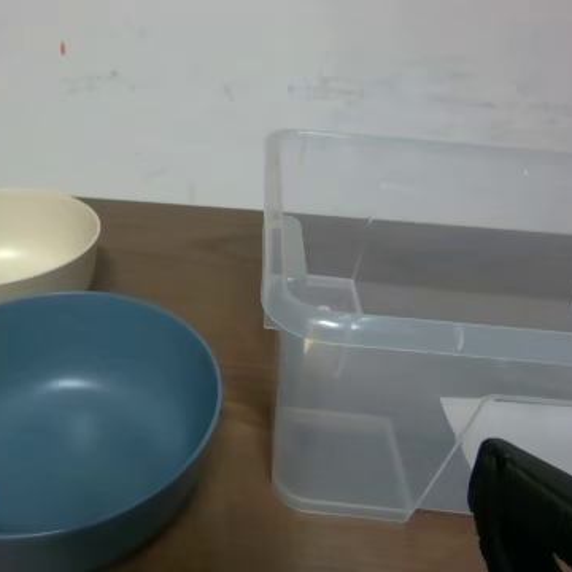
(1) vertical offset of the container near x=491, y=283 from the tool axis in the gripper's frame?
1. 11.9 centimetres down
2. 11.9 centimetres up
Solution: 1
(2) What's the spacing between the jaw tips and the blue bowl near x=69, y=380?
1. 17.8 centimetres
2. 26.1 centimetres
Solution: 2
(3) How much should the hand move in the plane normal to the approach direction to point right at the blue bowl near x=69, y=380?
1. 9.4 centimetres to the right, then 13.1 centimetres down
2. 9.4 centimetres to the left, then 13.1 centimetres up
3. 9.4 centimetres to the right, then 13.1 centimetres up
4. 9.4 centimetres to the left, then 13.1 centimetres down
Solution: 4
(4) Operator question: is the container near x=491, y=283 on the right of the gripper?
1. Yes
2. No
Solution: 1
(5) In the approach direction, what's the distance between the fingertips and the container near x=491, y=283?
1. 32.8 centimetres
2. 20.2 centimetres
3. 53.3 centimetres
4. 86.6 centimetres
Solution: 1
